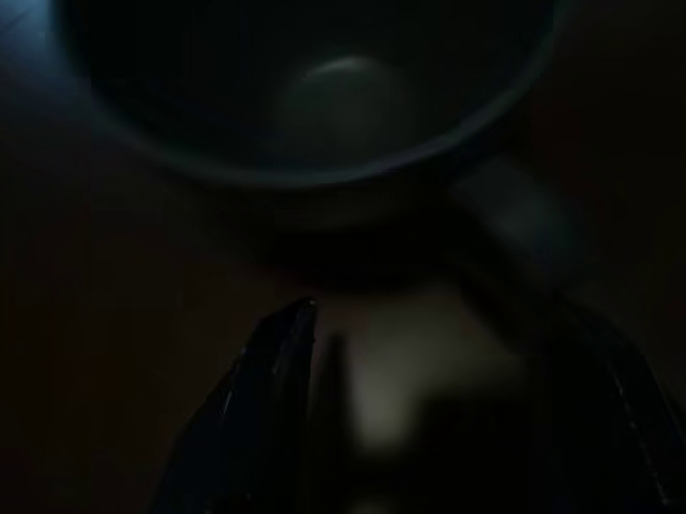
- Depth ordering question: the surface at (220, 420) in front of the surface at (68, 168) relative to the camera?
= yes
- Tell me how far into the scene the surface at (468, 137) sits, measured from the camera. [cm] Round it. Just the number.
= 9
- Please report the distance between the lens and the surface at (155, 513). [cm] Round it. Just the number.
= 7
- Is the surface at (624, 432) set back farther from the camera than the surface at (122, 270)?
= no
